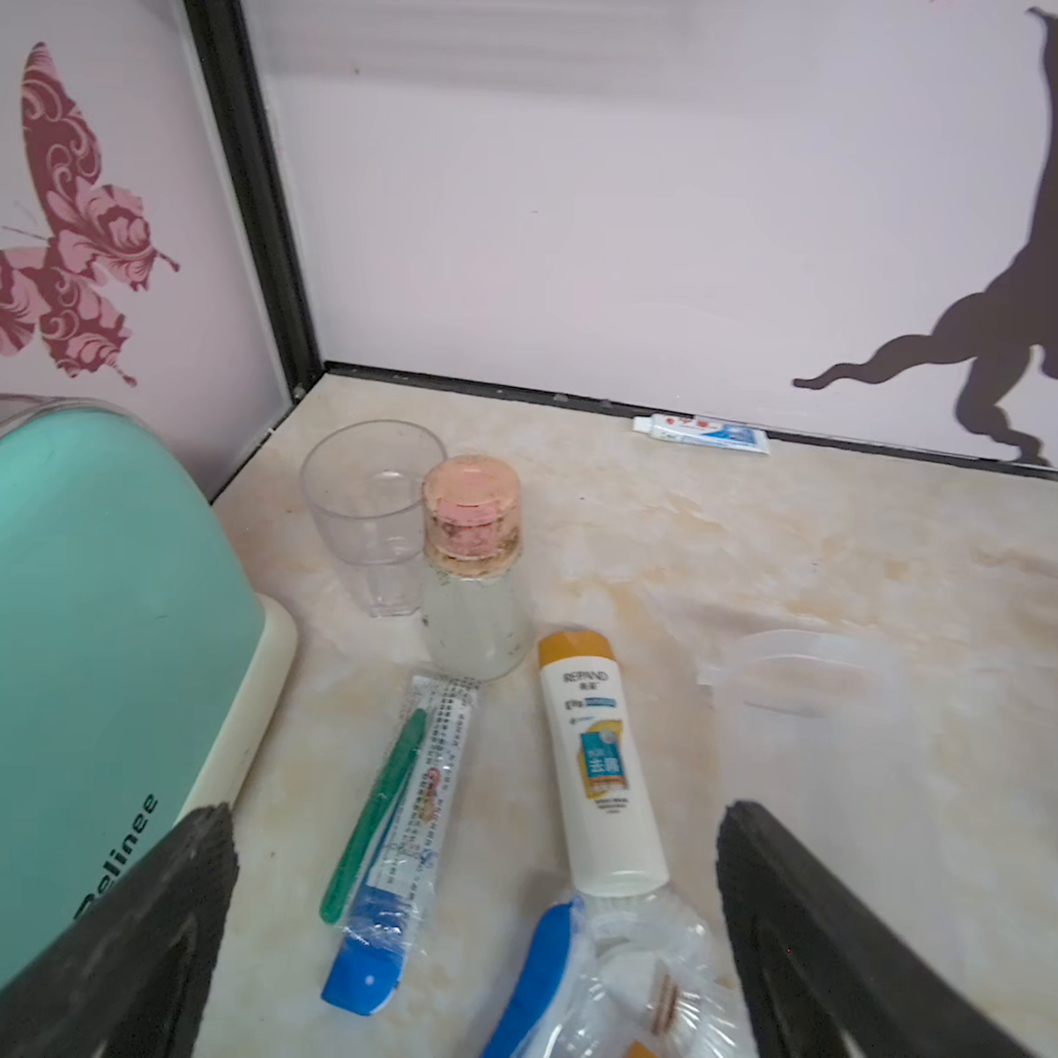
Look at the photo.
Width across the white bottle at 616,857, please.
0.039 m.
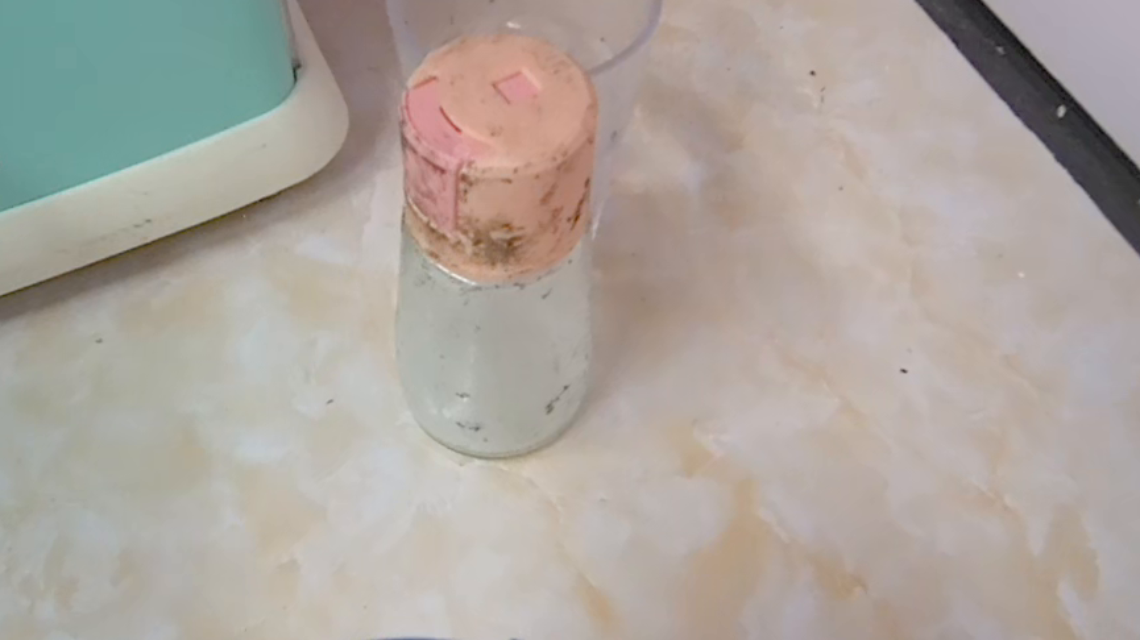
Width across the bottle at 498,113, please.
0.049 m.
